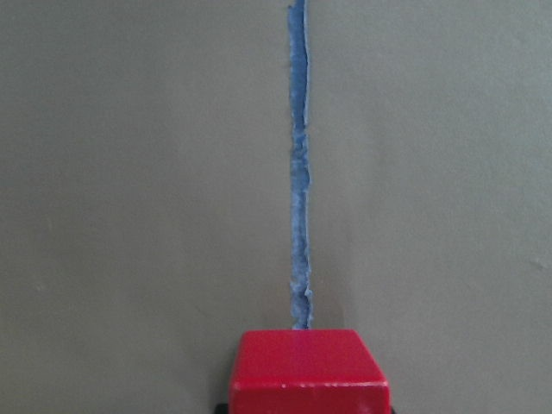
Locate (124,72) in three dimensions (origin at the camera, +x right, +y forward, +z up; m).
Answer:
(-0.067, 0.178, 0.061)

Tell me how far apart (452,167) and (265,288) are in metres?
0.100

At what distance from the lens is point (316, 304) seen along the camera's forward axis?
0.179 m

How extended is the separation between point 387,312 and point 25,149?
0.577 feet

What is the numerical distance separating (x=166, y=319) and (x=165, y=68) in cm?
11.1

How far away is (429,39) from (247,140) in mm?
94

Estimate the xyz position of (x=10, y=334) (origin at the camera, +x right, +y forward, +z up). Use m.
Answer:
(-0.116, 0.174, -0.055)

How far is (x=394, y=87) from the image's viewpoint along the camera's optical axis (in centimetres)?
18.0

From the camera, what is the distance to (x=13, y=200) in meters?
0.175

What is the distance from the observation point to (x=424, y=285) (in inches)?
7.09

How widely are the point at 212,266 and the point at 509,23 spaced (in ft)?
0.570

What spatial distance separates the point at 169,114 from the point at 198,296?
0.082 m

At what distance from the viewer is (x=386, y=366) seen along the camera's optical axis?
0.179 m

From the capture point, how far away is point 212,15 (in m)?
0.179

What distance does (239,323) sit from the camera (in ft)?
0.583

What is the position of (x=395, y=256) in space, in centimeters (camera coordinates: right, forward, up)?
(5.3, 18.0, -2.1)

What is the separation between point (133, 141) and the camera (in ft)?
0.582

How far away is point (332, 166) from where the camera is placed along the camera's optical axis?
17.9cm
